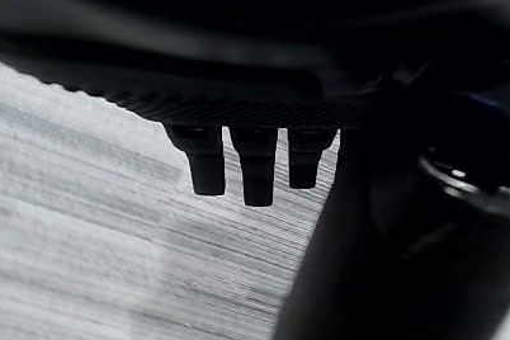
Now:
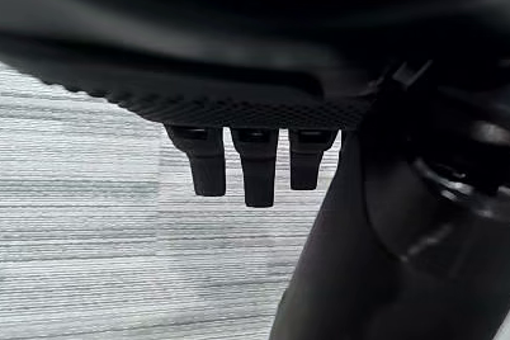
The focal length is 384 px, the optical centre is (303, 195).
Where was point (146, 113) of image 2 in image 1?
on the gripper
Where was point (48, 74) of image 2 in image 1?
on the gripper
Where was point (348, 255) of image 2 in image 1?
on the gripper
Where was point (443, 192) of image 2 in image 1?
on the gripper
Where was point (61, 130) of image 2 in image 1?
hidden
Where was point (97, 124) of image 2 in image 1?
hidden
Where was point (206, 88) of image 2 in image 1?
on the gripper
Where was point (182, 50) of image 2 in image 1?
on the gripper
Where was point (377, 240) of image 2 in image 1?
on the gripper
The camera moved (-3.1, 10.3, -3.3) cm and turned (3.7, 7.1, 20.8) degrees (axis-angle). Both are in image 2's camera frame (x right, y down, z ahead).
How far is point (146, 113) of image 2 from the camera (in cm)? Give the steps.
Same point in image 1: it moves with the camera, so can't triangulate
Depth by eye ≈ 8.2 cm
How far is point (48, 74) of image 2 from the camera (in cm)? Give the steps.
Same point in image 1: it moves with the camera, so can't triangulate
Depth by eye ≈ 6.2 cm
